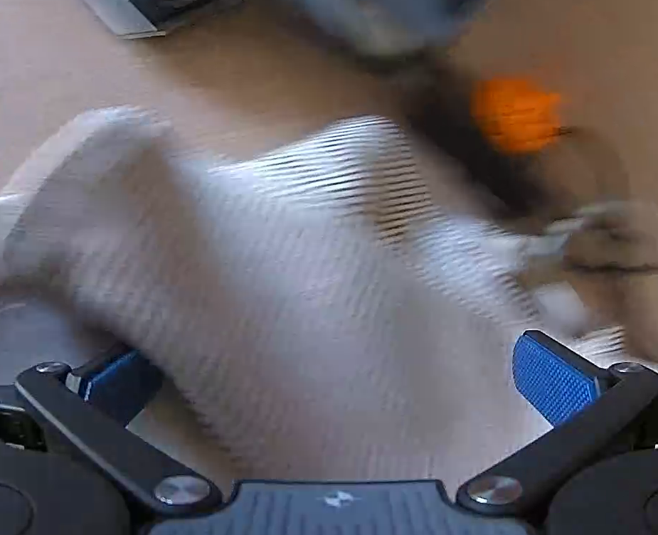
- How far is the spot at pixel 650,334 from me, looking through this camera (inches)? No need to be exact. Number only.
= 14
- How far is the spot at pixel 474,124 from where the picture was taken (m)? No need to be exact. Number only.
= 0.35
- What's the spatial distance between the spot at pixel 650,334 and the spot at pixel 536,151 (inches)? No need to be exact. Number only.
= 7
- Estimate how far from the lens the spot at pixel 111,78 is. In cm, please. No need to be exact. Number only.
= 21
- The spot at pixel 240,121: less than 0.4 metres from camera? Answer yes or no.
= yes
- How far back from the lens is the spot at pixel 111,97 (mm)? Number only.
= 202
